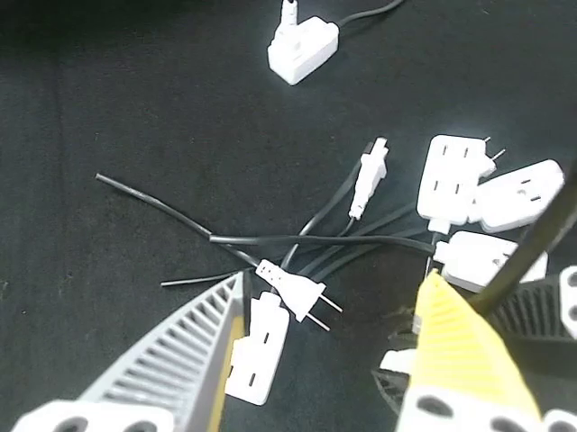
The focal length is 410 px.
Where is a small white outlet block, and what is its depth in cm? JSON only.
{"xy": [257, 352], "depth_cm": 21.5}
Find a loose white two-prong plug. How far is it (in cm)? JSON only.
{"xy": [293, 290], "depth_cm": 23.2}
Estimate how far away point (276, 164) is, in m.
0.28
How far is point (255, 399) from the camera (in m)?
0.21
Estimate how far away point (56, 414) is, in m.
0.07
